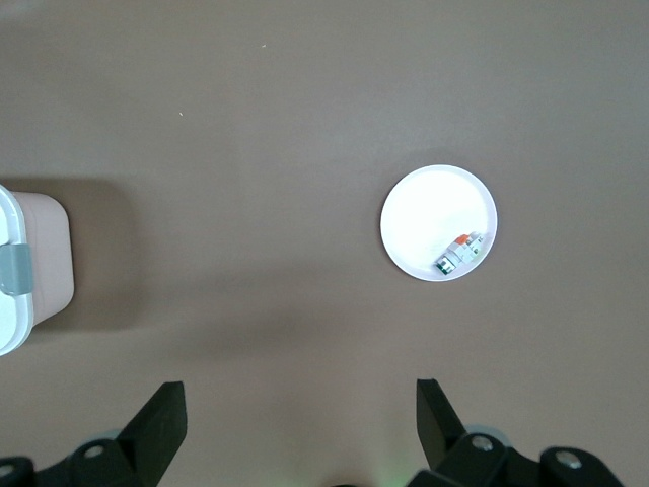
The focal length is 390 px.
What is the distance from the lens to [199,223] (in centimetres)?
63.9

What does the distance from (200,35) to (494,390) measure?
754 millimetres

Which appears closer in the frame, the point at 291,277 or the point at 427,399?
the point at 427,399

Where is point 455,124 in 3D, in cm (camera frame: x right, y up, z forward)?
(20.3, 19.0, 61.5)

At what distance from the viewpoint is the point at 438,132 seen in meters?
0.617

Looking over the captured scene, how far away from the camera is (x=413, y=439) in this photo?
0.683 meters

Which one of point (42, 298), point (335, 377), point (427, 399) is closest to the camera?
point (427, 399)

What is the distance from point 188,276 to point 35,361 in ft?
1.022

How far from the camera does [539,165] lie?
0.622 metres

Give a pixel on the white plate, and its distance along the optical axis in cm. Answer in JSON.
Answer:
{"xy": [426, 208], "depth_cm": 62.7}

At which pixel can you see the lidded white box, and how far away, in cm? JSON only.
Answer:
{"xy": [25, 268], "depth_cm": 50.0}

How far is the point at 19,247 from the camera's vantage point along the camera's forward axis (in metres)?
0.495

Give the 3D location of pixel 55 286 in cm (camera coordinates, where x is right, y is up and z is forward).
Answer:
(-40.8, -6.2, 58.4)

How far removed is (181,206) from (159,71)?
212 mm

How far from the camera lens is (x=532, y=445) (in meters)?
0.682

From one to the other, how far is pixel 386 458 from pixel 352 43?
2.283 ft

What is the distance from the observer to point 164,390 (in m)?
0.142

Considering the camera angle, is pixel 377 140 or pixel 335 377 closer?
pixel 377 140

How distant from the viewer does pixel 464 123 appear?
615 millimetres
